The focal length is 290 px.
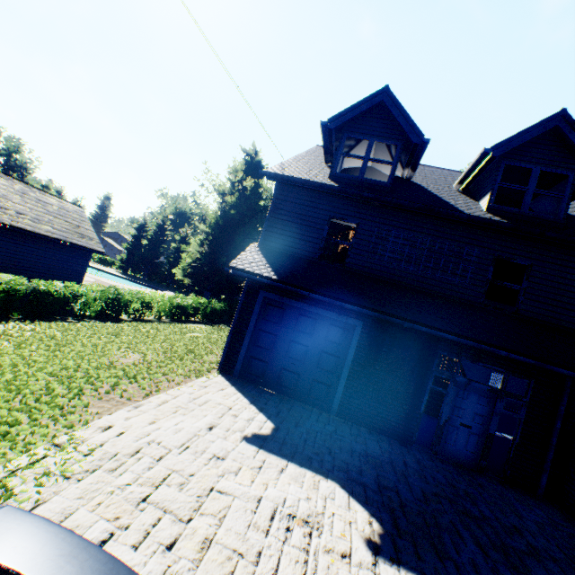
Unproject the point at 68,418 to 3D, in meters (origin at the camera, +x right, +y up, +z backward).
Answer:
(-3.60, -2.15, -4.73)

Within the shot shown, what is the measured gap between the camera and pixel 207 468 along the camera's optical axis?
449 cm

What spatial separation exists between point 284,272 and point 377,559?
6.46 metres

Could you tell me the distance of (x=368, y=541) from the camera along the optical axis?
4.04m

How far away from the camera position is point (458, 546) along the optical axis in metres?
4.53

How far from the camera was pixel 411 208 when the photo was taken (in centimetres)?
880

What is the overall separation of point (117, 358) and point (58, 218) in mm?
11923

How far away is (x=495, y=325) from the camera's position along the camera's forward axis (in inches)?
304

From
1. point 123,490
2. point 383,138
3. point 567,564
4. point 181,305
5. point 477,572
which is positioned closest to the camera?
point 123,490

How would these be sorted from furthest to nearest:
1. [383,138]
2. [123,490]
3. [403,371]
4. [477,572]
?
[383,138]
[403,371]
[477,572]
[123,490]

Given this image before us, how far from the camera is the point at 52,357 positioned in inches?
299

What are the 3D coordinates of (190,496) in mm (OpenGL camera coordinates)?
(-1321, -2831, -3896)

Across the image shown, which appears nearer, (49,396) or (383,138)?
(49,396)

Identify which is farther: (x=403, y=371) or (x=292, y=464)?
(x=403, y=371)

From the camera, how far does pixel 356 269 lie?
9172mm

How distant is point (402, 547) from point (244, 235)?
37881 millimetres

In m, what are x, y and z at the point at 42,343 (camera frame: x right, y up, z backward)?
(-7.45, -1.71, -8.75)

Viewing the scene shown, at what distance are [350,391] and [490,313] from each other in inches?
180

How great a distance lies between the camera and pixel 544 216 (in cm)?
851

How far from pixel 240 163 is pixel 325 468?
1626 inches

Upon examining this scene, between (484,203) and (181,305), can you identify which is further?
(181,305)

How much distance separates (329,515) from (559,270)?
8873 millimetres

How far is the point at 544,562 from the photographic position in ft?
15.8
